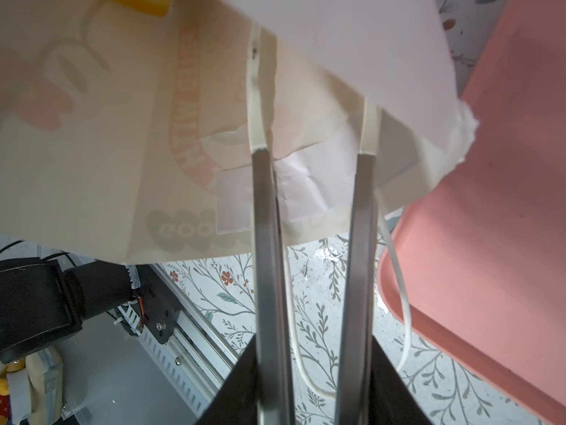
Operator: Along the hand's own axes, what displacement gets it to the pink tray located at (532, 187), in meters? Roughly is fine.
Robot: The fingertips will meet the pink tray located at (532, 187) after a gripper-frame move of 0.13 m to the right, 0.04 m up and 0.07 m forward.
